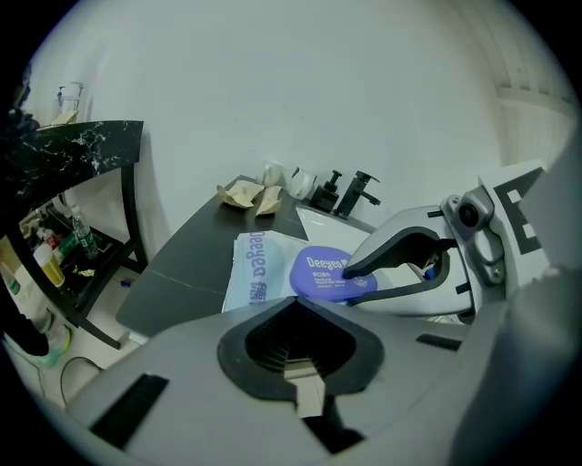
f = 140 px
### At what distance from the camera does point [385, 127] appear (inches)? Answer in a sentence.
It's about 14.9 inches away.

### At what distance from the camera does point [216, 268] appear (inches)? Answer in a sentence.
It's about 4.5 inches away.

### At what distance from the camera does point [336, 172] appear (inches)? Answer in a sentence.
It's about 16.9 inches away.

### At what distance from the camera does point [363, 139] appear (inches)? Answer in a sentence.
It's about 15.9 inches away.

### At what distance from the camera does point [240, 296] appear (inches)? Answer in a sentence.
It's about 4.0 inches away.

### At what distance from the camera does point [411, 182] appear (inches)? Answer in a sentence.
It's about 19.8 inches away.

